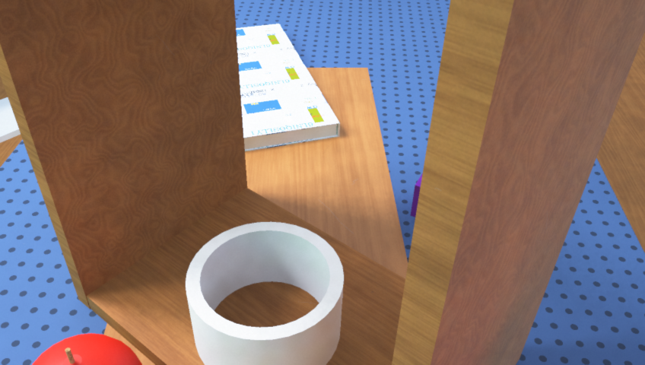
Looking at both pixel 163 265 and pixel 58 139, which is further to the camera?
pixel 163 265

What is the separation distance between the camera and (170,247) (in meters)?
0.435

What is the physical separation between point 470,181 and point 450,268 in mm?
30

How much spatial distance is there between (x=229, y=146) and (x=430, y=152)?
32.0 cm

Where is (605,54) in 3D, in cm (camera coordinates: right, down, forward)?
(9.5, -4.3, 20.1)

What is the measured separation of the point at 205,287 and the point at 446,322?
0.216 m

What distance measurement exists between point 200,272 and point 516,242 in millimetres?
199

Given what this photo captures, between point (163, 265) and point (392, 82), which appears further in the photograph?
point (392, 82)

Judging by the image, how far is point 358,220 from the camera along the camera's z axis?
0.482 m

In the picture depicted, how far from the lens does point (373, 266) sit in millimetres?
425

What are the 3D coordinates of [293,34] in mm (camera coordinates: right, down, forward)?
(-37, -185, 749)

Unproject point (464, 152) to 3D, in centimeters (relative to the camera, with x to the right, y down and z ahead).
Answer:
(3.3, -0.7, 13.9)

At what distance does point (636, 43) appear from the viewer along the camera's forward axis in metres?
0.239

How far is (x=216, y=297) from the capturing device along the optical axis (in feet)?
1.275

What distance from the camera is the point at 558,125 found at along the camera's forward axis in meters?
0.190

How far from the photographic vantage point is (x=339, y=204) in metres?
0.497

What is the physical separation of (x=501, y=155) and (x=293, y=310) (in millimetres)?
265

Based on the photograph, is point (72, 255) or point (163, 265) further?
point (163, 265)

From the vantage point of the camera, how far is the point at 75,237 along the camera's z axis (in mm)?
370

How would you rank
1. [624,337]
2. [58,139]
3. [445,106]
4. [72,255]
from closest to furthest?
[445,106], [58,139], [72,255], [624,337]

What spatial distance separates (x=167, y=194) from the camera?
16.49 inches

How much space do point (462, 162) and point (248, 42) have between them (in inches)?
23.00

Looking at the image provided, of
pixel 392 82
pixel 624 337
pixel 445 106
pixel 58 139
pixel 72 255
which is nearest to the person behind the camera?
pixel 445 106
